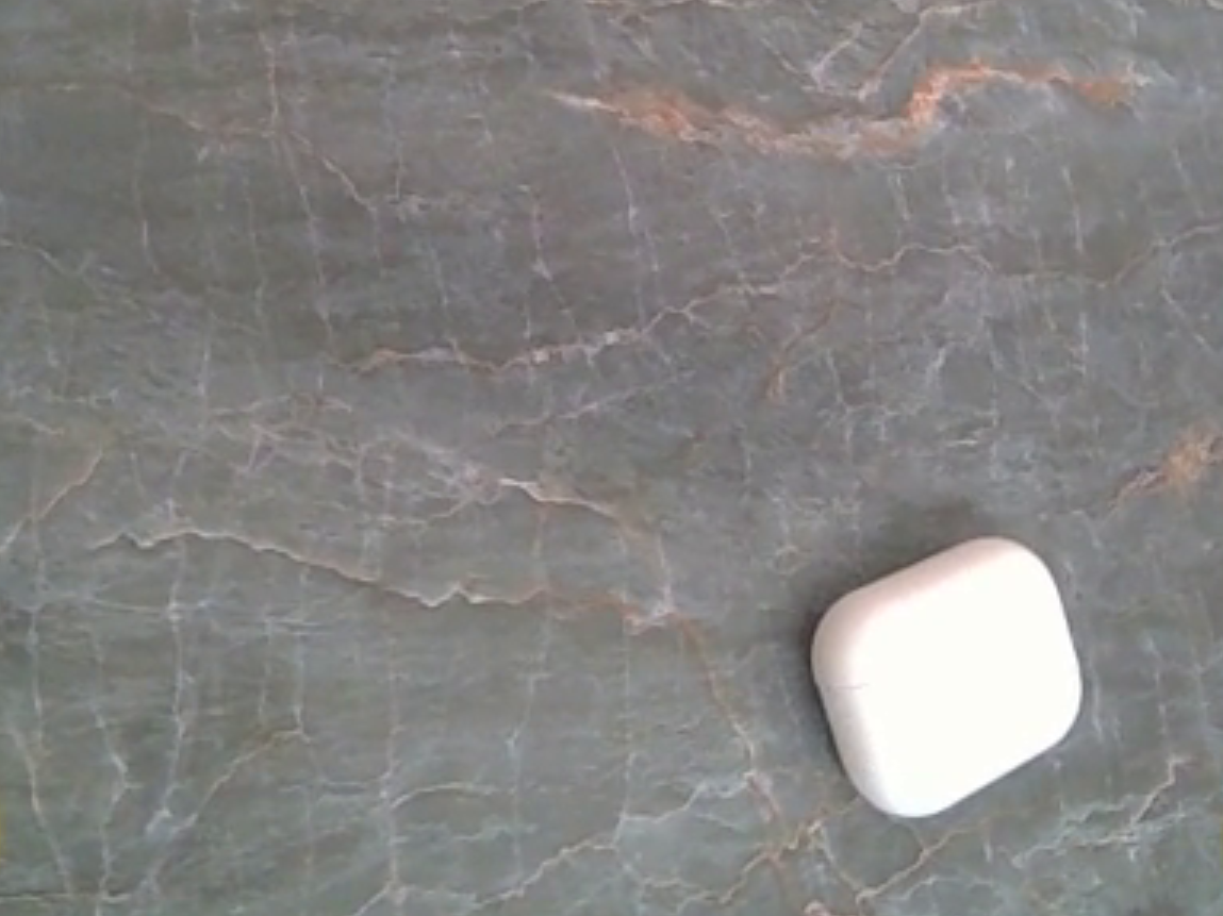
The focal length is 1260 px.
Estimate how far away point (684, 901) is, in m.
0.228
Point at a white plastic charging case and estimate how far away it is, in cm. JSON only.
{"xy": [943, 665], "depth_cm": 24.2}
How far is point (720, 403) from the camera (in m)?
0.255
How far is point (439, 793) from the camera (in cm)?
21.2
